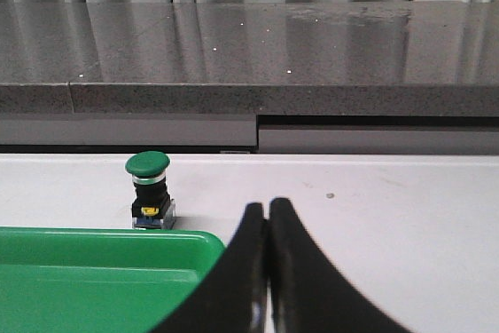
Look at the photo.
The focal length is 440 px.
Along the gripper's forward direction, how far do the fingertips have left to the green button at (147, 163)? The green button at (147, 163): 25.1 cm.
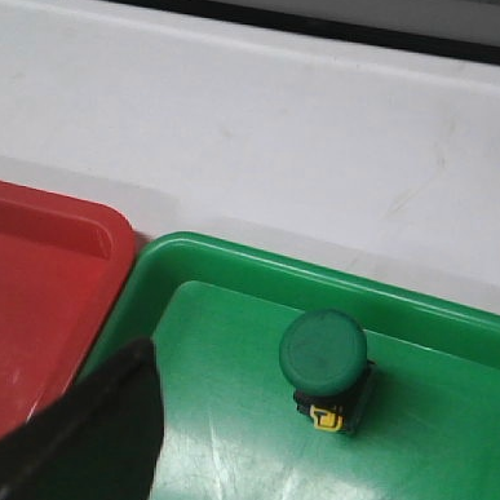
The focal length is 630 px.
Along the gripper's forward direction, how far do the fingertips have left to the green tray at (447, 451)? The green tray at (447, 451): 15.8 cm.
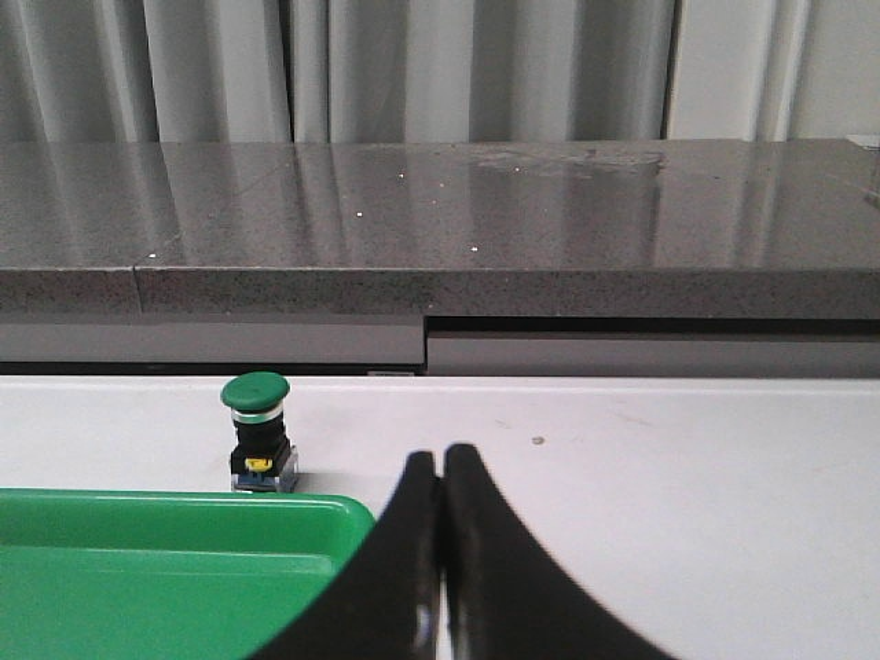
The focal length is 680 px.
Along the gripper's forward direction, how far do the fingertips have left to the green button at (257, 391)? The green button at (257, 391): 25.2 cm.
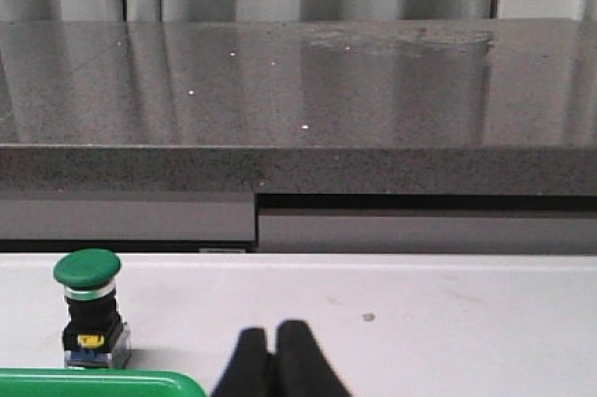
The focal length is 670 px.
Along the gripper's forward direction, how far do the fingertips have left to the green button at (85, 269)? The green button at (85, 269): 25.1 cm.
